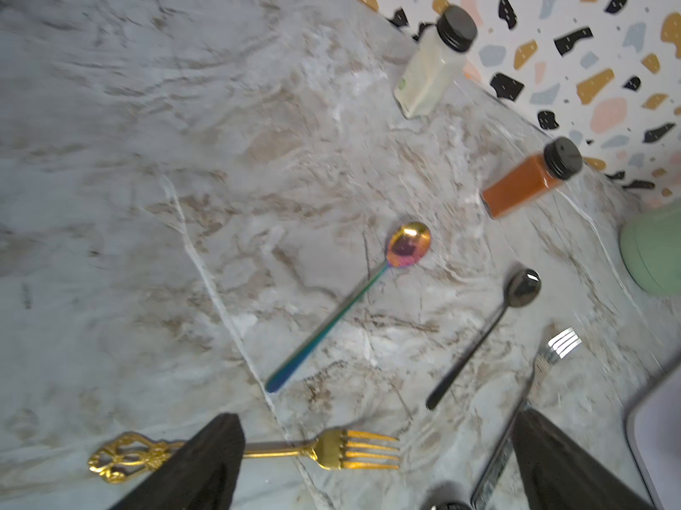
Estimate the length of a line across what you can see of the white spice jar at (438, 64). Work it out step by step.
Actual size ≈ 5.1 cm
Endpoints: (415, 53), (457, 74)
Apparent size = sqrt((457 - 415)^2 + (74 - 53)^2) = 47 px
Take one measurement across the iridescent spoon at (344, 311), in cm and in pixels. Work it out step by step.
Actual size ≈ 20.3 cm
Endpoints: (268, 392), (426, 226)
Apparent size = sqrt((426 - 268)^2 + (392 - 226)^2) = 229 px
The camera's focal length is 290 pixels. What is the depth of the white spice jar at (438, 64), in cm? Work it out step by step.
Distance from the camera = focal length * actual size / apparent size = 290 * 5.1 / 47 = 31.5 cm
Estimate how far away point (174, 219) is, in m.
0.237
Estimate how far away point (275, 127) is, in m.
0.298
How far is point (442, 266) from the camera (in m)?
0.327
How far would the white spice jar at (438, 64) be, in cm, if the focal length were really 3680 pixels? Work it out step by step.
Distance from the camera = focal length * actual size / apparent size = 3680 * 5.1 / 47 = 399.3 cm
